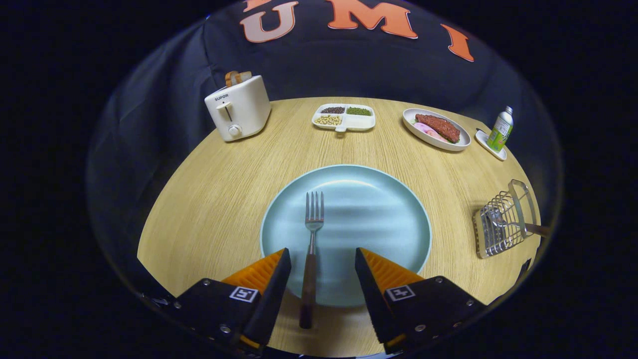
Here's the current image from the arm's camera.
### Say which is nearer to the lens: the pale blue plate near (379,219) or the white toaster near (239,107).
the pale blue plate

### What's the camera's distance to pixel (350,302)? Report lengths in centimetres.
~12.2 centimetres

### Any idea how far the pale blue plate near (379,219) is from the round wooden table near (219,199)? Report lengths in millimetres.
~259 millimetres

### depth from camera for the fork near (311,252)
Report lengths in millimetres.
~159 millimetres

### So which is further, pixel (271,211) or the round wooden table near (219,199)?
the round wooden table near (219,199)

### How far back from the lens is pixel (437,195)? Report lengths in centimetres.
~22.0 centimetres

